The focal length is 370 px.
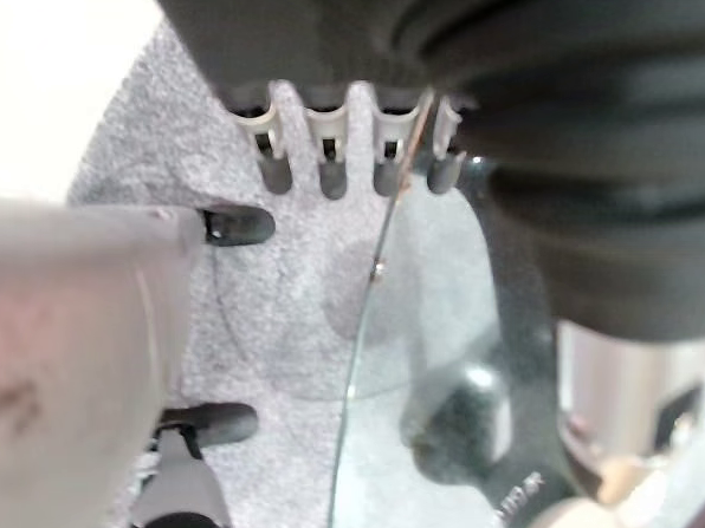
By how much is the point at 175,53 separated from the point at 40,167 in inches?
10.28

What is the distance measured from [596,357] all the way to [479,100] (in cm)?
4.8

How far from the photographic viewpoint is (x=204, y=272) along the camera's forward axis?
62.7cm

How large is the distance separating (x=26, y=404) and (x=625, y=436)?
148mm

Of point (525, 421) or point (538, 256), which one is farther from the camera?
point (525, 421)

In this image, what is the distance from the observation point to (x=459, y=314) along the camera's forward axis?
0.37 metres

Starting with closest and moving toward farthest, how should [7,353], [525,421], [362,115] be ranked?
[7,353], [525,421], [362,115]

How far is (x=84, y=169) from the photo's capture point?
56.7 cm

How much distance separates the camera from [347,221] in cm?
71.2

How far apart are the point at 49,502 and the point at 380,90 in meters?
0.16

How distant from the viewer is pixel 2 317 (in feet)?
0.35

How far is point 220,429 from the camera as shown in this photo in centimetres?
61.3

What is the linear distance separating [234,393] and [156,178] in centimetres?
38.4

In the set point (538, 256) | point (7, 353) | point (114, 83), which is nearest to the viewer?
point (538, 256)

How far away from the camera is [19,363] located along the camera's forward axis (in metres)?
0.11

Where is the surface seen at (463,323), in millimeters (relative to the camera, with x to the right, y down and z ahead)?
(113, 61, 372)

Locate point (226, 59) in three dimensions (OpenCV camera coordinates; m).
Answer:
(-0.024, -0.039, 0.074)

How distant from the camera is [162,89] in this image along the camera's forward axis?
0.60m

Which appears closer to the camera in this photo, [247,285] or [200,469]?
[200,469]

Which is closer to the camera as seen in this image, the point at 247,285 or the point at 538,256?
the point at 538,256

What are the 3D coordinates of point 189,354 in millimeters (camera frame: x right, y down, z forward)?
(-275, 156, 625)

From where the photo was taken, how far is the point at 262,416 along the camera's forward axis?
67.2 centimetres

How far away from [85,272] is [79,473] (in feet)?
0.24
